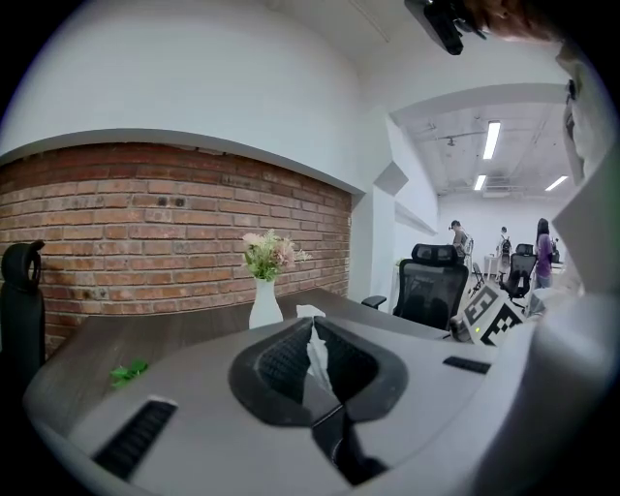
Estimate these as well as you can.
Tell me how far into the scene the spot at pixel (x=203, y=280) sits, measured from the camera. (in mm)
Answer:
523 mm
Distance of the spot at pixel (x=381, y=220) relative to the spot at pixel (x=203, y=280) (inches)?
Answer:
45.9 in
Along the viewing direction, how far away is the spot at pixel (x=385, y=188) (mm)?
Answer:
1053 mm
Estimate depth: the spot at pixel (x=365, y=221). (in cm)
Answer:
101.7 cm
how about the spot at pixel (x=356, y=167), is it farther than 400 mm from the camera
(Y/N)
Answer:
Y
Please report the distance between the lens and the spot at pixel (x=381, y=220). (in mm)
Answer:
1038 mm
